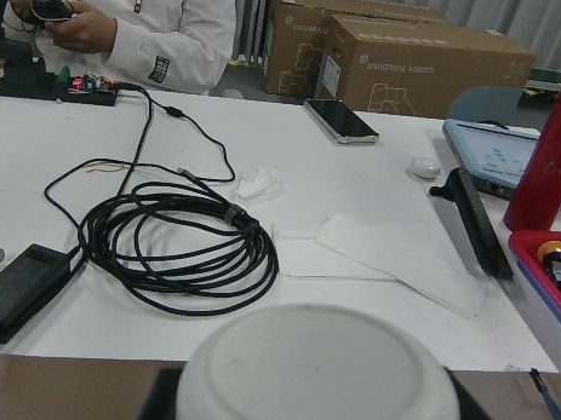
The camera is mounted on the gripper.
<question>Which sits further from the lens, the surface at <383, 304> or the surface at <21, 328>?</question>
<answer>the surface at <383, 304></answer>
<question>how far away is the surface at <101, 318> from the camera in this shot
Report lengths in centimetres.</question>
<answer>55.6 cm</answer>
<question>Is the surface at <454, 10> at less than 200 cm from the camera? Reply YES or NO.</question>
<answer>NO</answer>
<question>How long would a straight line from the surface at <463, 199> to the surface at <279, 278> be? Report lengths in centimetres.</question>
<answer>32.3 cm</answer>
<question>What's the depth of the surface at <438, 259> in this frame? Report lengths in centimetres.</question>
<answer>73.3 cm</answer>
